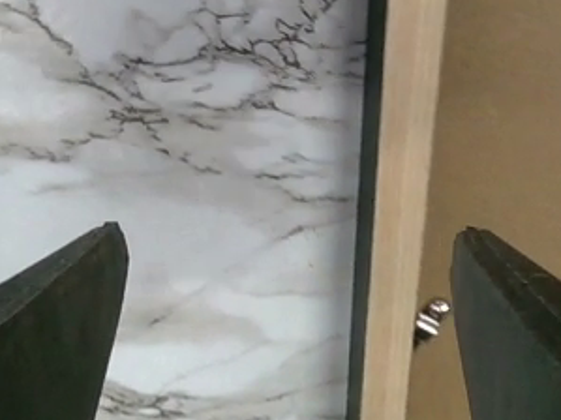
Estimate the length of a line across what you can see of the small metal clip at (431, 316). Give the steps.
Real size ≈ 1.8 cm
Edge pixels: (415, 346), (442, 298)
Size in pixels = √((442 − 415)² + (346 − 298)²) = 55 px
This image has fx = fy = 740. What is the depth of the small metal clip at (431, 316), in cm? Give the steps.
Depth = focal length × real size / size in pixels = 740 × 1.8 / 55 = 24.2 cm
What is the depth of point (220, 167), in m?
0.208
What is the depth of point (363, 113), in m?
0.207
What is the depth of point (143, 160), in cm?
20.3
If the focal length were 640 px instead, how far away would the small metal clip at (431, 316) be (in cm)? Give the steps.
Depth = focal length × real size / size in pixels = 640 × 1.8 / 55 = 20.9 cm
